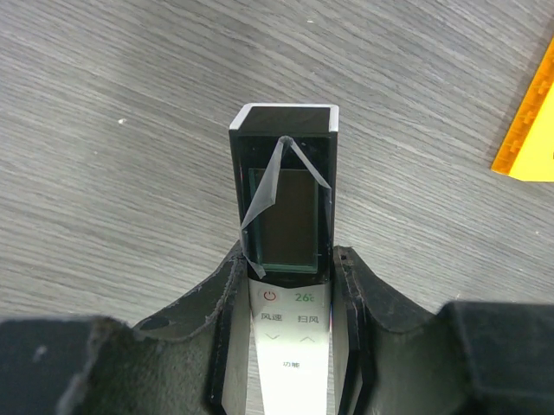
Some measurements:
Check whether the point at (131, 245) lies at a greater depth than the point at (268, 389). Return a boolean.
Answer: True
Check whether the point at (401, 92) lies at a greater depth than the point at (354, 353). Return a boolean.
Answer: True
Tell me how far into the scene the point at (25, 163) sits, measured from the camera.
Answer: 6.7 inches
